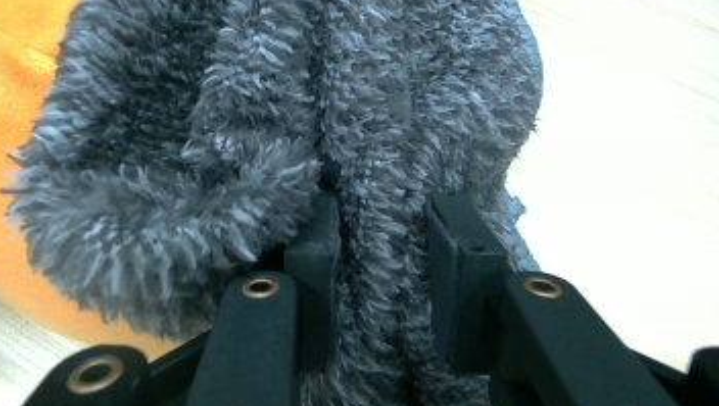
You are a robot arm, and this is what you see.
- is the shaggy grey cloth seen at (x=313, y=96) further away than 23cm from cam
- No
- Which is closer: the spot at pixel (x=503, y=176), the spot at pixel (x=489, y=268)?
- The spot at pixel (x=489, y=268)
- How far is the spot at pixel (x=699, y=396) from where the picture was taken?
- 6.0cm
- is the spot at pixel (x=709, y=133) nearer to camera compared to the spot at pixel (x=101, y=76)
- No
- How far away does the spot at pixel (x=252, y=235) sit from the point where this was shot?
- 7.8cm
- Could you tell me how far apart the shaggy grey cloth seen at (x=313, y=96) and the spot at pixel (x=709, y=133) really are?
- 24.9cm
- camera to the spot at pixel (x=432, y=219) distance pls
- 8.9cm
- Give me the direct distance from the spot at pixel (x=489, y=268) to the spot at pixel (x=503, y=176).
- 4.2cm
